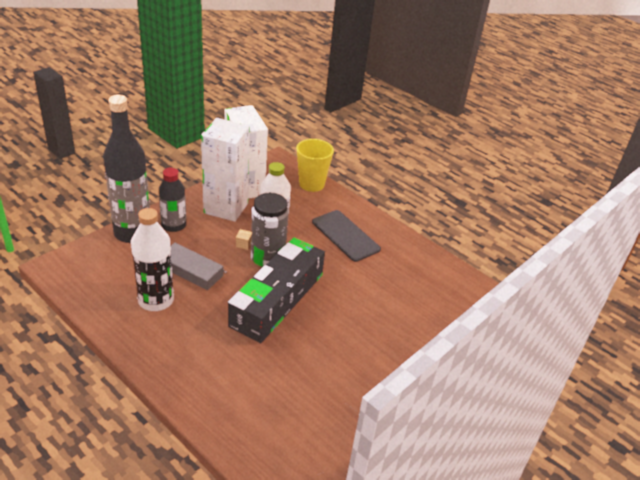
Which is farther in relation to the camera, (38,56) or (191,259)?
(38,56)

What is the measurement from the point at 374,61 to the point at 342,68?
507 mm

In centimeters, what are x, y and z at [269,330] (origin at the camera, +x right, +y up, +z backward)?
(-8.9, -15.9, -123.0)

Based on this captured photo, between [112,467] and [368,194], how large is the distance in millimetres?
1651

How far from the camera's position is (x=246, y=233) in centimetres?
140.6

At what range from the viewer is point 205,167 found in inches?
55.46

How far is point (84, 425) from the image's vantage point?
211.8 cm

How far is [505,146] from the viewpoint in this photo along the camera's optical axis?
358.6 centimetres

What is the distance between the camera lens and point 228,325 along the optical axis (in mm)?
1240

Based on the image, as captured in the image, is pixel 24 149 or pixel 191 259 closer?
pixel 191 259

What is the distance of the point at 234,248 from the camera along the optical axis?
1.408 meters

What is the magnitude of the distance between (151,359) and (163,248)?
0.188m

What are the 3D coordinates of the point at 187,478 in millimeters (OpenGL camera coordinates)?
(-382, -688, -2013)

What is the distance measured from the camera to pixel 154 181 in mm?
3101

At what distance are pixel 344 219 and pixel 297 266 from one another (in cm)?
24.9

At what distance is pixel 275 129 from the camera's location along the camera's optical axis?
3.524 meters

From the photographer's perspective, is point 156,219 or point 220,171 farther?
point 220,171
